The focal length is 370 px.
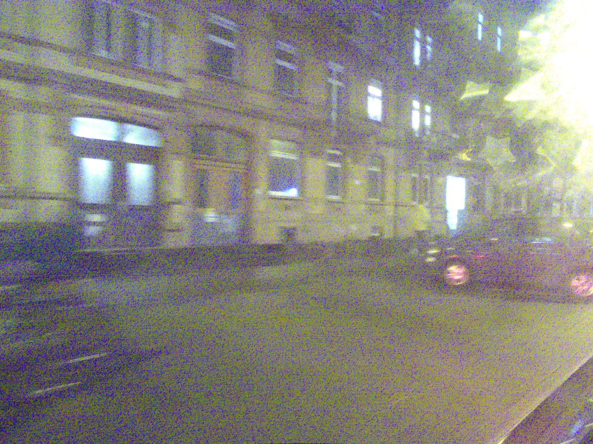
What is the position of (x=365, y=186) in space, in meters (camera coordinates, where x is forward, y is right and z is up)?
(17.07, 3.25, 1.61)

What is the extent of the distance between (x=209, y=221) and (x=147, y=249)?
2.31 m

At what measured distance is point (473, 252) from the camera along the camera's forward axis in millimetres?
7442

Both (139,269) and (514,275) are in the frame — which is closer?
(514,275)

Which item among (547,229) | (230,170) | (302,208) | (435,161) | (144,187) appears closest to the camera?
(547,229)

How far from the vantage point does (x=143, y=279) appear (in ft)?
23.2

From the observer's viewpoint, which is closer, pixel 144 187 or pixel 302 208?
pixel 144 187

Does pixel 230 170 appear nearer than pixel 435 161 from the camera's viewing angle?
Yes

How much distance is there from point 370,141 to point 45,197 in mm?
11789

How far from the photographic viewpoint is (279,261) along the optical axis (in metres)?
9.67

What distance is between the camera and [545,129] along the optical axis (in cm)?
2021

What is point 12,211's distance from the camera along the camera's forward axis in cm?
906

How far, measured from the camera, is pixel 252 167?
43.7 ft

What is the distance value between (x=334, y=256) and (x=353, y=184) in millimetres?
6561

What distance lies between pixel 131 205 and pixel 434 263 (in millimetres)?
8540

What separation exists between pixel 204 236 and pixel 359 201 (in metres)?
7.48

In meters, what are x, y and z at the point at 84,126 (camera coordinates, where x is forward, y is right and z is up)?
(13.79, -7.84, 3.40)

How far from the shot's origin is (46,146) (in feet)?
30.7

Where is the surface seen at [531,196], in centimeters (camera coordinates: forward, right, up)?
(3077, 1998, 209)

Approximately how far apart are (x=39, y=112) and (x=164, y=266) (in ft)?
16.4

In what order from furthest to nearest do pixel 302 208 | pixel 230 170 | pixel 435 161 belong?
pixel 435 161 > pixel 302 208 > pixel 230 170

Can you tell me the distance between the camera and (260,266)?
881cm

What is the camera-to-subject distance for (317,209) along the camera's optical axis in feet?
50.0
